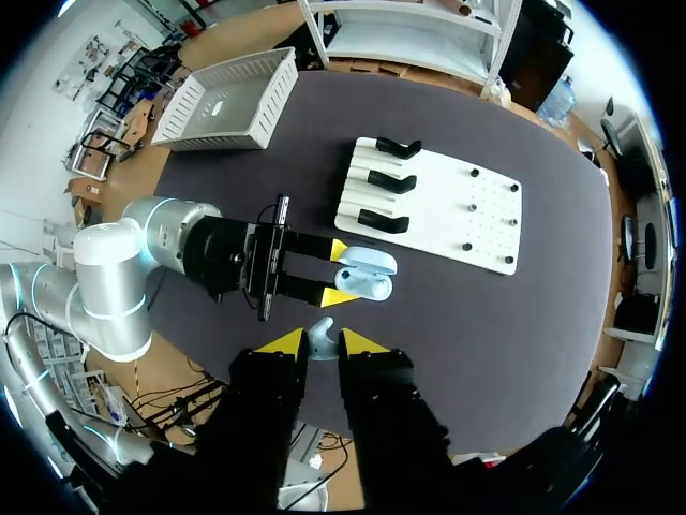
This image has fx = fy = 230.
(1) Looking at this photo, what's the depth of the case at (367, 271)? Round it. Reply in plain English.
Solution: Close to 19 centimeters.
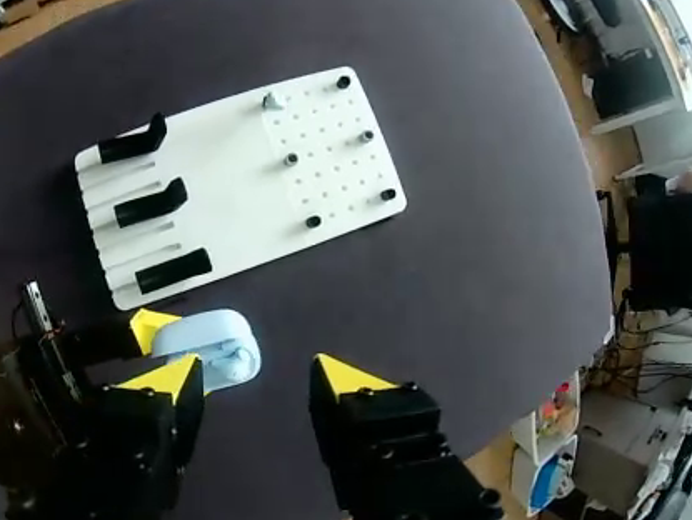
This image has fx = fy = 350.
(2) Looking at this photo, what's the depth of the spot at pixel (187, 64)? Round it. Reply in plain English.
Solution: Close to 29 centimeters.
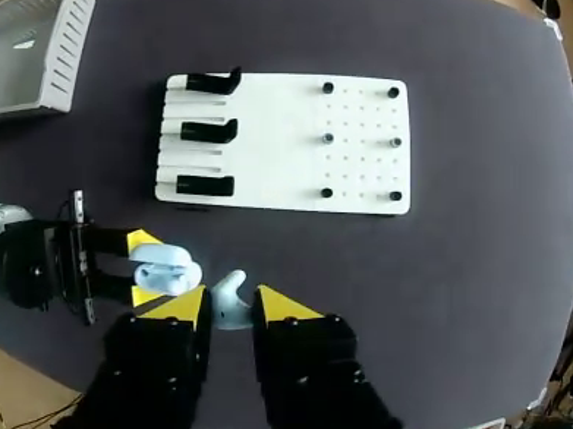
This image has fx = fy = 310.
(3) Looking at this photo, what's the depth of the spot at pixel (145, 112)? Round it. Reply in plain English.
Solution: Close to 35 centimeters.
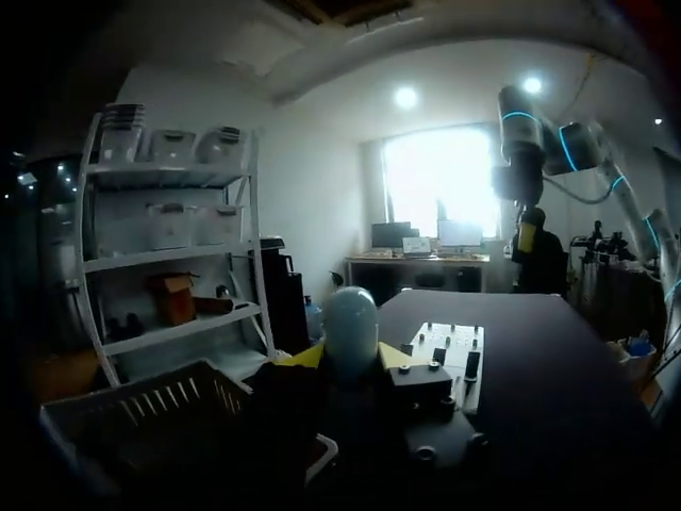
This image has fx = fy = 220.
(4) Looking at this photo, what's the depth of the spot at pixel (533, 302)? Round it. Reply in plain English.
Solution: Close to 56 centimeters.
